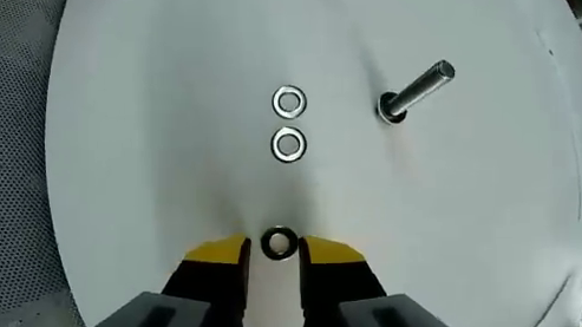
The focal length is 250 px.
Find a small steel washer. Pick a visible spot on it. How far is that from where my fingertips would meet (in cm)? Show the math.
Where the fingertips would meet: at (284, 231), depth ≈ 12.8 cm
Small steel washer: at (288, 90), depth ≈ 14.4 cm
Ahead = object depth − fingertip depth = 14.4 − 12.8 = 1.6 cm
Right of the fingertips ≈ 0.3 cm
Down from the fingertips ≈ -7.8 cm
Straight-line distance = √(ahead² + right² + down²) = √(1.6² + 0.3² + (-7.8)²) = 8.0 cm
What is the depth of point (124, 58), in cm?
15.2
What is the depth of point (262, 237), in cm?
12.6
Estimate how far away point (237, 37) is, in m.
0.15
